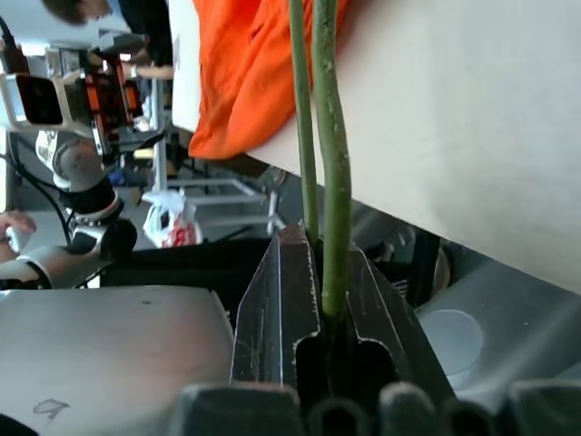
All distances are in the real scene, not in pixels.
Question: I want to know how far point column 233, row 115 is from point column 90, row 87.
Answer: 14.6 cm

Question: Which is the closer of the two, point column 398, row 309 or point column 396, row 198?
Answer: Point column 398, row 309

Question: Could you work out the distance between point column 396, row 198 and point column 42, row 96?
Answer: 30.2 cm

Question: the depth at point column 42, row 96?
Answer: 29.4 cm

